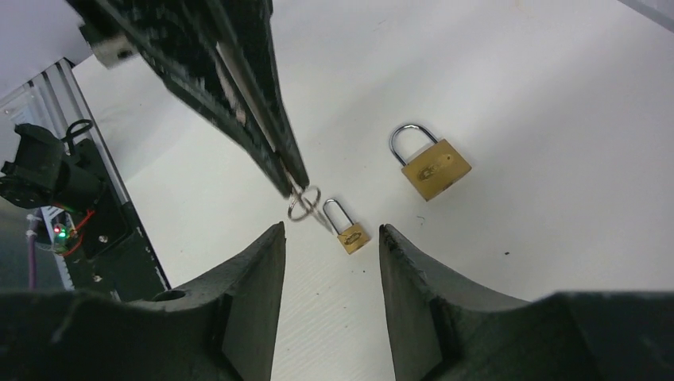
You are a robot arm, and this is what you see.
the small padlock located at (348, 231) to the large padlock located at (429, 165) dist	13 centimeters
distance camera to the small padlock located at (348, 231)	42 centimeters
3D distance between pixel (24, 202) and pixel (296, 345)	37 centimeters
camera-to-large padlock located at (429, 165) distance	42 centimeters
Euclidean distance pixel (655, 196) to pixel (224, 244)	50 centimeters
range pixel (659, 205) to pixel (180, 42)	48 centimeters
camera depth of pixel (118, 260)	47 centimeters
